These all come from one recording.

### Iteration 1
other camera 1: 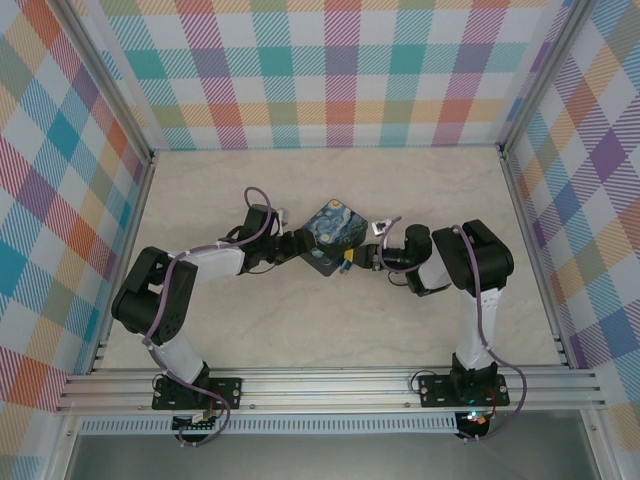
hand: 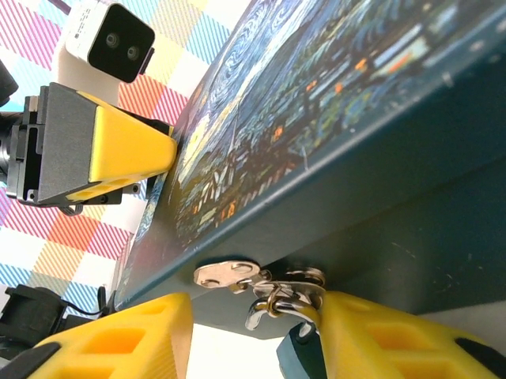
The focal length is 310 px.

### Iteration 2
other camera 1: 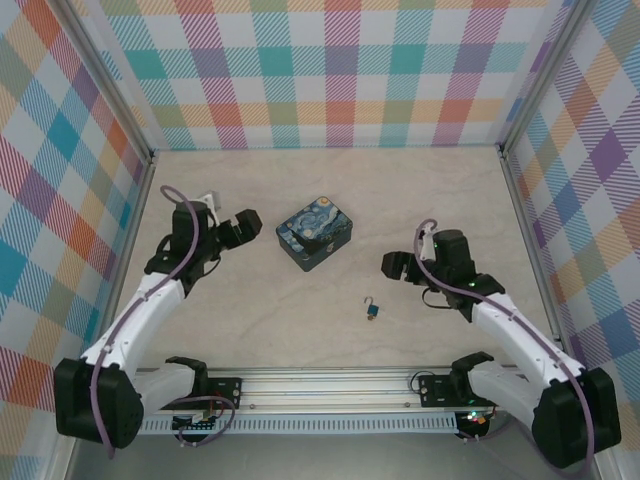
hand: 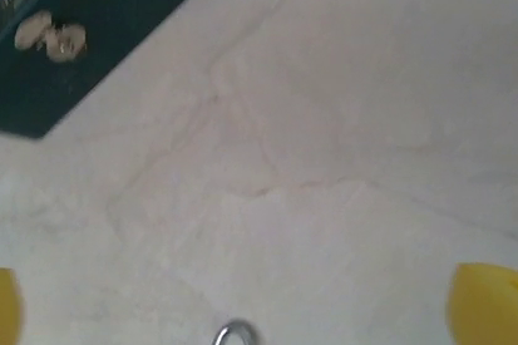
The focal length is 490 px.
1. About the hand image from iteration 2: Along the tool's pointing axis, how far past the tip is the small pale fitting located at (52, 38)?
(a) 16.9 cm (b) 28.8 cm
(a) 16.9 cm
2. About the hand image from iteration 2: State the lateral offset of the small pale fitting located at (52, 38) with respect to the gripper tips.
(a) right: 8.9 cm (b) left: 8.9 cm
(b) left: 8.9 cm
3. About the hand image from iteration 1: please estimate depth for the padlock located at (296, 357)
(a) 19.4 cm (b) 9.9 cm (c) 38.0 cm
(b) 9.9 cm
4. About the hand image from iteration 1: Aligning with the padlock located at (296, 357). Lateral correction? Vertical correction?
Right: 1.4 cm, down: 1.9 cm
